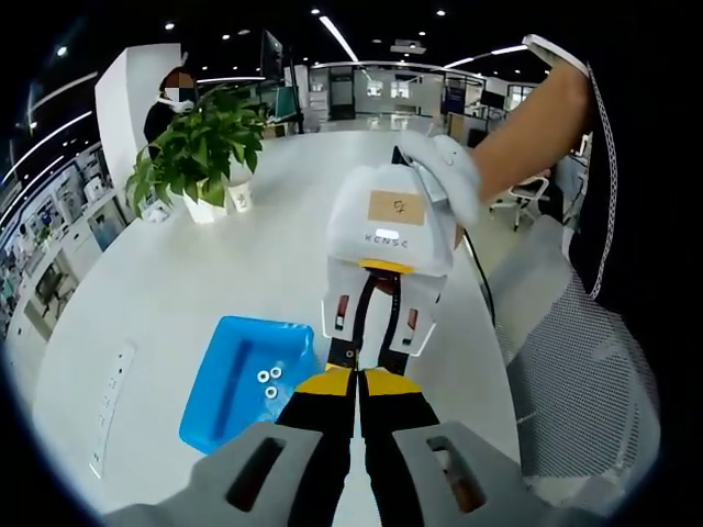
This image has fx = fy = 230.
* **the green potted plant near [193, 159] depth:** 39.1 centimeters.
